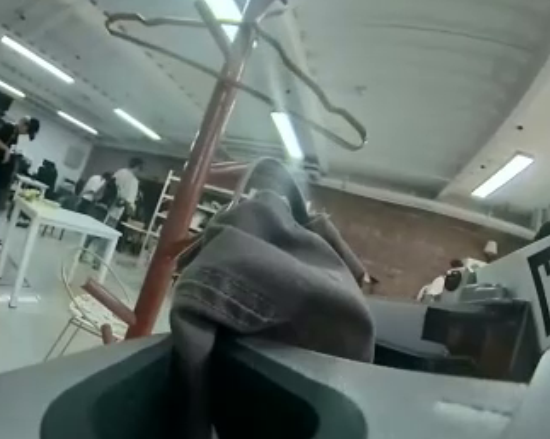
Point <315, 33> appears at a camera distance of 79 inches.
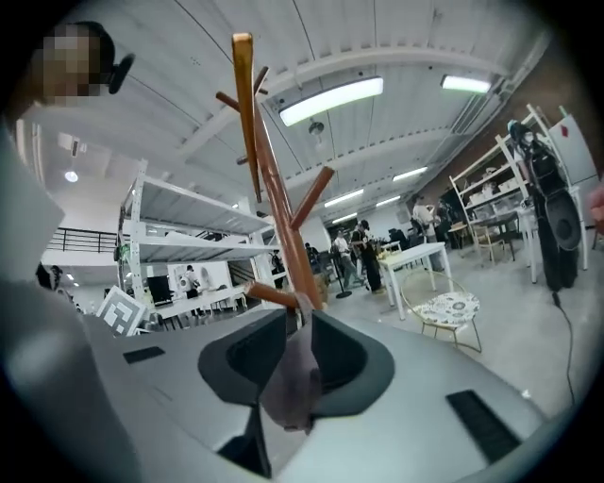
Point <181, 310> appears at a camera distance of 26 inches.
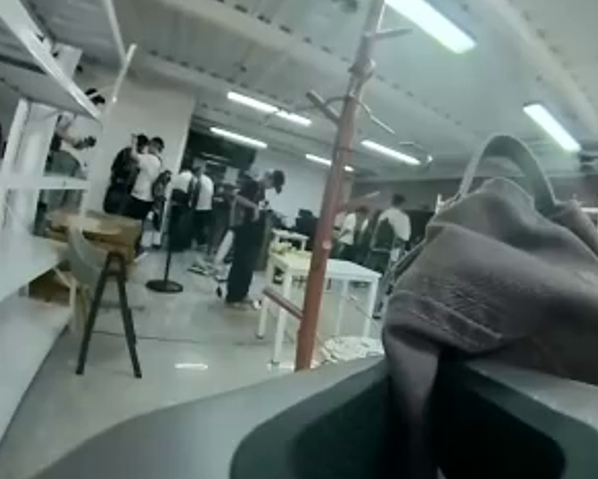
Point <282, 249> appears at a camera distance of 110 inches.
